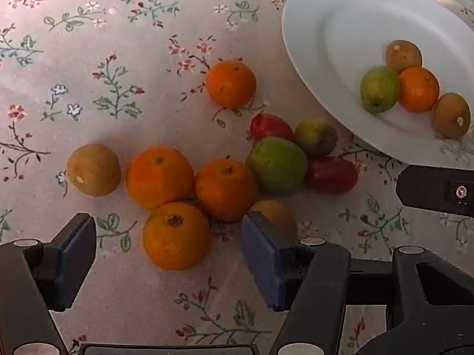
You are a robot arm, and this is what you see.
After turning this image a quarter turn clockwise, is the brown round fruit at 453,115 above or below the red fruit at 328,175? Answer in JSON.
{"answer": "below"}
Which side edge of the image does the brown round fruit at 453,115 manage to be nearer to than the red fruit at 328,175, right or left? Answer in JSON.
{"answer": "right"}
